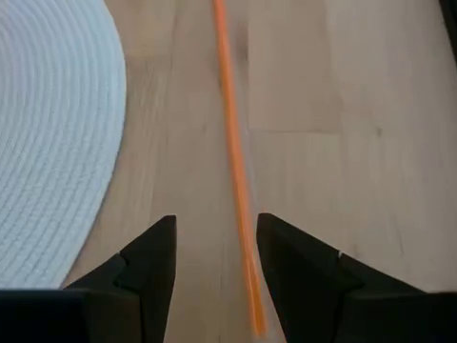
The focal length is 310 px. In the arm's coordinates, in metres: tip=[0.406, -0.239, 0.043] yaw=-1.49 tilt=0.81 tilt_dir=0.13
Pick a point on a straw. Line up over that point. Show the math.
Straw: pixel (235, 171)
Where the gripper would land: (213, 249)
Offset right in the image: about 0.012 m
Offset up in the image: about 0.039 m
Image right, in the arm's axes = (cos(yaw), sin(yaw)) = (cos(-1.49), sin(-1.49)) = (0.081, -0.997)
Image up, in the arm's axes = (-sin(yaw), cos(yaw)) = (0.997, 0.081)
Move = offset right * image right + offset up * image up = 0.012 * (0.081, -0.997) + 0.039 * (0.997, 0.081) = (0.040, -0.009) m
Goal = tip + move = (0.406, -0.239) + (0.040, -0.009) = (0.446, -0.248) m
Distance to move = sqrt(0.040^2 + (-0.009)^2) = 0.041 m
Lined up before moving (within 0.02 m)? 0.041 >= 0.02, so no
